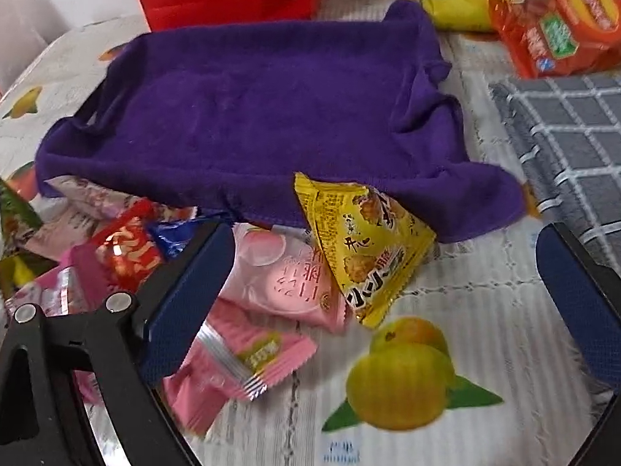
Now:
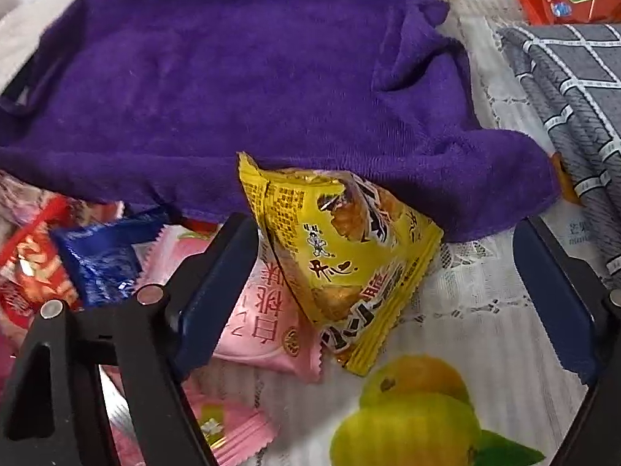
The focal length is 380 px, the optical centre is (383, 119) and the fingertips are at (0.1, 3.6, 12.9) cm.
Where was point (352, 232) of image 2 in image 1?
[372, 218]
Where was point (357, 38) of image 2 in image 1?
[378, 89]
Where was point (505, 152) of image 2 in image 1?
[482, 179]
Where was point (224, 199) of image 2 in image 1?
[279, 205]
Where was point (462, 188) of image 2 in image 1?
[449, 203]
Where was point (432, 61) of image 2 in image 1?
[433, 111]
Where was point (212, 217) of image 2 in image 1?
[267, 220]
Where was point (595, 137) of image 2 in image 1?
[552, 169]
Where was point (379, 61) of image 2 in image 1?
[394, 108]
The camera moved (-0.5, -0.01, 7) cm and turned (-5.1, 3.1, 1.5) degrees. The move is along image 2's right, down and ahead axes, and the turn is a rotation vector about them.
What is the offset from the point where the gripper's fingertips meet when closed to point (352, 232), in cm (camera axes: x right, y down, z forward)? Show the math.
Same point in image 1: (372, 218)
Lens distortion: small
Corrected for the turn = (372, 218) rotated by (5.1, -3.1, -1.5) degrees = (354, 183)
Parallax in y = 183 - 232 = -49 px
Pixels from centre = 183 - 119 = 64 px
Depth = (focal length * move down - pixels from centre * move ahead) / parallax = (380 * (-0.01) - 64 * 7) / (-49) = (-3.8 - 448) / (-49) = -451.8 / (-49) = 9.2 cm
Right of the camera = (x - centre x) * depth / focal length = (352 - 383) * 9.2 / 380 = -0.8 cm
Down from the camera = (y - centre y) * depth / focal length = (232 - 119) * 9.2 / 380 = 2.7 cm
From the fingertips = (right, down, depth) - fingertips = (-0.8, 2.7, 9.2) - (0.1, 3.6, 12.9) = (-0.9, -0.9, -3.7) cm
Would closing now pinch that exact spot? maybe
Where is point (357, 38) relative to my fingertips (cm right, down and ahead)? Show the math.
Same point in image 1: (378, 89)
Lens distortion: small
Corrected for the turn = (378, 89) rotated by (5.1, -3.1, -1.5) degrees = (356, 55)
Parallax in y = 55 - 38 = 17 px
Pixels from centre = 55 - 119 = -64 px
Depth = (focal length * move down - pixels from centre * move ahead) / parallax = (380 * (-0.01) - (-64) * 7) / 17 = (-3.8 - (-448)) / 17 = 444.2 / 17 = 26.1 cm
Right of the camera = (x - centre x) * depth / focal length = (357 - 383) * 26.1 / 380 = -1.8 cm
Down from the camera = (y - centre y) * depth / focal length = (38 - 119) * 26.1 / 380 = -5.6 cm
From the fingertips = (right, down, depth) - fingertips = (-1.8, -5.6, 26.1) - (0.1, 3.6, 12.9) = (-1.9, -9.2, 13.2) cm
Would closing now pinch that exact spot? no
